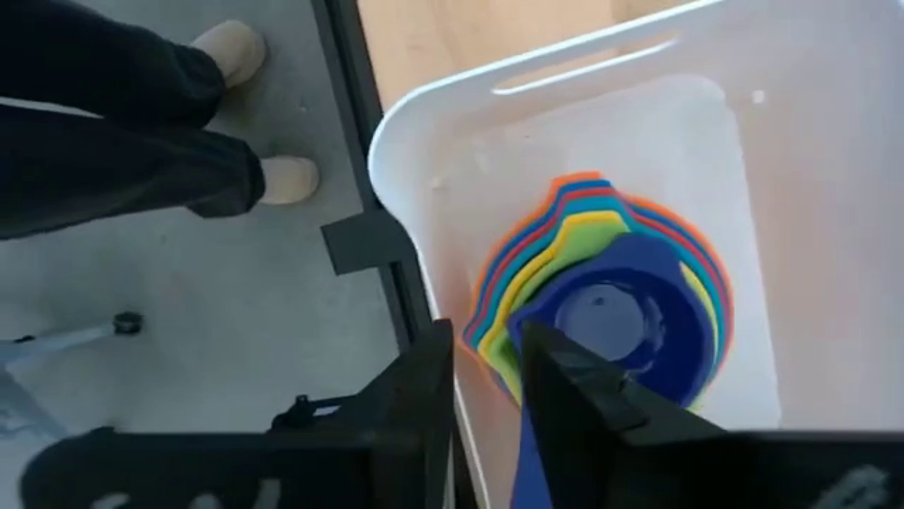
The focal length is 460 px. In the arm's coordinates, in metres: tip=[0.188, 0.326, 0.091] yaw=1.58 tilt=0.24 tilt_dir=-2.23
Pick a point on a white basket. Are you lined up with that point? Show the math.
White basket: at (425, 129)
Going straight down, the gripper lands at: (502, 299)
Gap right in the image ≈ -0.028 m
Gap up in the image ≈ 0.050 m
Image right, in the arm's axes = (cos(yaw), sin(yaw)) = (cos(1.58), sin(1.58)) = (-0.009, 1.000)
Image up, in the arm's axes = (-sin(yaw), cos(yaw)) = (-1.000, -0.009)
Move = gap right * image right + gap up * image up = -0.028 * (-0.009, 1.000) + 0.050 * (-1.000, -0.009) = (-0.050, -0.028) m
Goal = tip + move = (0.188, 0.326) + (-0.050, -0.028) = (0.138, 0.298) m
Length of the move = sqrt((-0.050)^2 + (-0.028)^2) = 0.057 m
Lined up (within 0.02 m)? 0.057 >= 0.02, so no
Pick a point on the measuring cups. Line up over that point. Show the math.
Measuring cups: at (608, 318)
Going straight down, the gripper lands at: (502, 299)
Gap right in the image ≈ 0.031 m
Gap up in the image ≈ -0.006 m
Image right, in the arm's axes = (cos(yaw), sin(yaw)) = (cos(1.58), sin(1.58)) = (-0.009, 1.000)
Image up, in the arm's axes = (-sin(yaw), cos(yaw)) = (-1.000, -0.009)
Move = gap right * image right + gap up * image up = 0.031 * (-0.009, 1.000) + (-0.006) * (-1.000, -0.009) = (0.006, 0.031) m
Goal = tip + move = (0.188, 0.326) + (0.006, 0.031) = (0.194, 0.357) m
Length of the move = sqrt(0.006^2 + 0.031^2) = 0.032 m
Lined up to begin with (within 0.02 m)? 0.032 >= 0.02, so no
